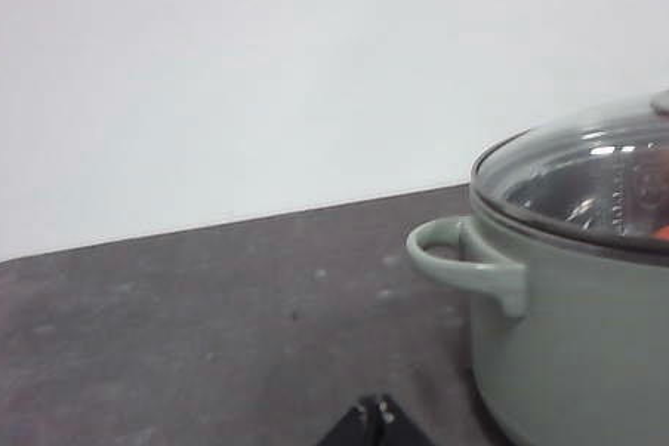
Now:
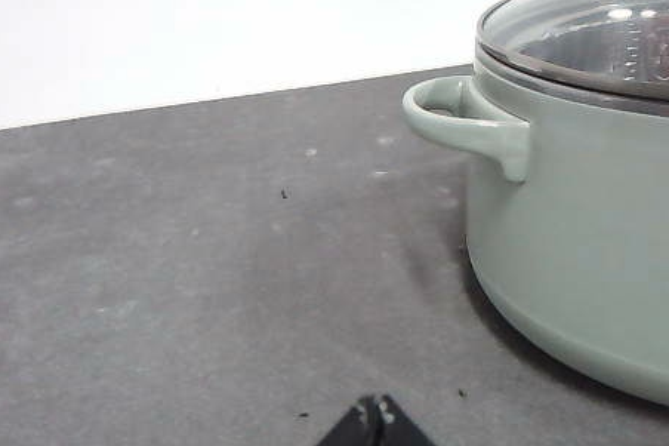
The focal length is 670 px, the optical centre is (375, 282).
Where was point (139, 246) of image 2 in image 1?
[156, 372]
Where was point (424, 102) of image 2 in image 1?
[425, 243]
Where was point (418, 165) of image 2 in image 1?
[423, 284]
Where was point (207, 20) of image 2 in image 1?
[222, 151]
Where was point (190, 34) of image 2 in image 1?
[205, 164]
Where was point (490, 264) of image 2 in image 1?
[496, 391]
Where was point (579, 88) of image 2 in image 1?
[568, 238]
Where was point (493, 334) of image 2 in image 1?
out of view
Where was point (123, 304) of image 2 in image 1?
[140, 433]
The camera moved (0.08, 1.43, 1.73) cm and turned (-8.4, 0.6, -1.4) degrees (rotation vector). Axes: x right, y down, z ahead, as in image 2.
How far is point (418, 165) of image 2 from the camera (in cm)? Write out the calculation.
Match in image 1: (423, 284)
Lens distortion: small
Without the rotation = (423, 284) rotated by (8.4, -0.6, 1.4) degrees = (418, 186)
Shift in y = 186 − 165 = 21 px
Pixels from centre = 186 − 282 = -96 px
Depth = (focal length × move down − pixels from centre × move ahead) / shift = (670 × 1.43 − (-96) × 1.73) / 21 = (958.1 − (-166.08)) / 21 = 1124.18 / 21 = 53.5 cm
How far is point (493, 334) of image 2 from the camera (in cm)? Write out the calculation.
Match in image 1: out of view, so can't triangulate
Depth by eye ≈ 34.6 cm
